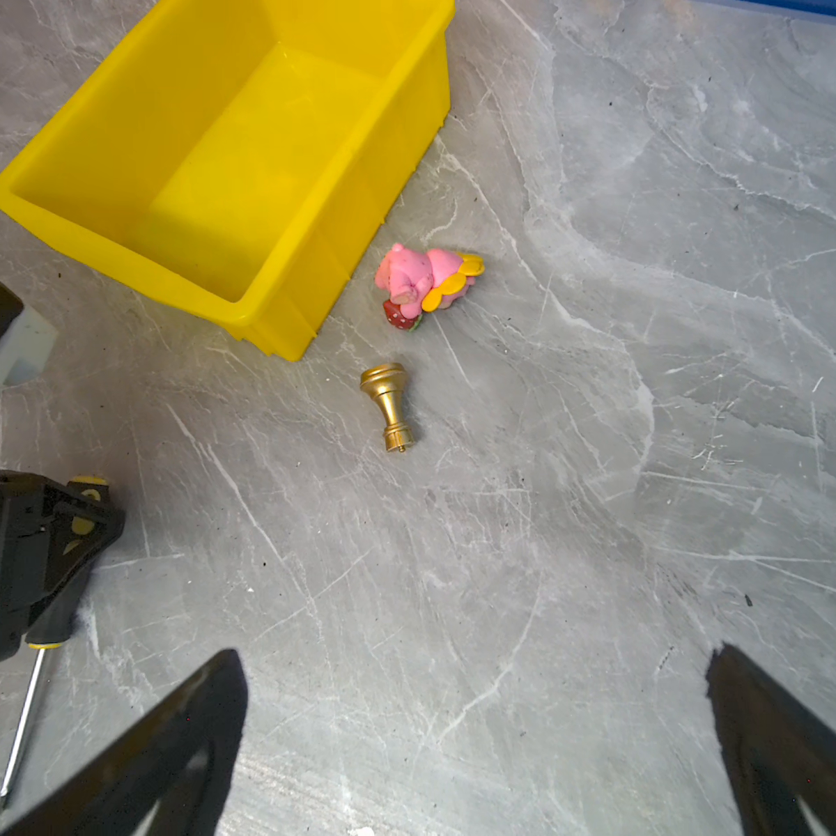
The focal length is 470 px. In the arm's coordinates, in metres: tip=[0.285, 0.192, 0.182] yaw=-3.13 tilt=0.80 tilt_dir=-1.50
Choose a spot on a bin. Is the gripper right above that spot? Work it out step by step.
Bin: at (221, 166)
Spot straight below the gripper: (492, 611)
Gap right in the image ≈ -0.196 m
Gap up in the image ≈ 0.288 m
Image right, in the arm's axes = (cos(yaw), sin(yaw)) = (cos(-3.13), sin(-3.13)) = (-1.000, -0.012)
Image up, in the arm's axes = (-sin(yaw), cos(yaw)) = (0.012, -1.000)
Move = gap right × image right + gap up × image up = -0.196 × (-1.000, -0.012) + 0.288 × (0.012, -1.000) = (0.199, -0.286) m
New position = tip + move = (0.285, 0.192) + (0.199, -0.286) = (0.484, -0.094) m
Distance to move = √(0.199² + (-0.286)²) = 0.348 m
Lined up (within 0.02 m)? 0.348 ≥ 0.02, so no
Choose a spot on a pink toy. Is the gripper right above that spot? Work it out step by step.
Pink toy: at (425, 283)
Spot straight below the gripper: (492, 611)
Gap right in the image ≈ -0.036 m
Gap up in the image ≈ 0.170 m
Image right, in the arm's axes = (cos(yaw), sin(yaw)) = (cos(-3.13), sin(-3.13)) = (-1.000, -0.012)
Image up, in the arm's axes = (-sin(yaw), cos(yaw)) = (0.012, -1.000)
Move = gap right × image right + gap up × image up = -0.036 × (-1.000, -0.012) + 0.170 × (0.012, -1.000) = (0.038, -0.170) m
New position = tip + move = (0.285, 0.192) + (0.038, -0.170) = (0.323, 0.022) m
Distance to move = √(0.038² + (-0.170)²) = 0.174 m
Lined up (within 0.02 m)? 0.174 ≥ 0.02, so no
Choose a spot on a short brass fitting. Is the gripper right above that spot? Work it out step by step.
Short brass fitting: at (388, 378)
Spot straight below the gripper: (492, 611)
Gap right in the image ≈ -0.058 m
Gap up in the image ≈ 0.119 m
Image right, in the arm's axes = (cos(yaw), sin(yaw)) = (cos(-3.13), sin(-3.13)) = (-1.000, -0.012)
Image up, in the arm's axes = (-sin(yaw), cos(yaw)) = (0.012, -1.000)
Move = gap right × image right + gap up × image up = -0.058 × (-1.000, -0.012) + 0.119 × (0.012, -1.000) = (0.059, -0.118) m
New position = tip + move = (0.285, 0.192) + (0.059, -0.118) = (0.344, 0.074) m
Distance to move = √(0.059² + (-0.118)²) = 0.132 m
Lined up (within 0.02 m)? 0.132 ≥ 0.02, so no
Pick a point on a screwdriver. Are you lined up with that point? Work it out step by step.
Screwdriver: at (53, 628)
Spot straight below the gripper: (492, 611)
Gap right in the image ≈ -0.237 m
Gap up in the image ≈ -0.006 m
Image right, in the arm's axes = (cos(yaw), sin(yaw)) = (cos(-3.13), sin(-3.13)) = (-1.000, -0.012)
Image up, in the arm's axes = (-sin(yaw), cos(yaw)) = (0.012, -1.000)
Move = gap right × image right + gap up × image up = -0.237 × (-1.000, -0.012) + (-0.006) × (0.012, -1.000) = (0.237, 0.009) m
New position = tip + move = (0.285, 0.192) + (0.237, 0.009) = (0.522, 0.201) m
Distance to move = √(0.237² + 0.009²) = 0.237 m
Lined up (within 0.02 m)? 0.237 ≥ 0.02, so no
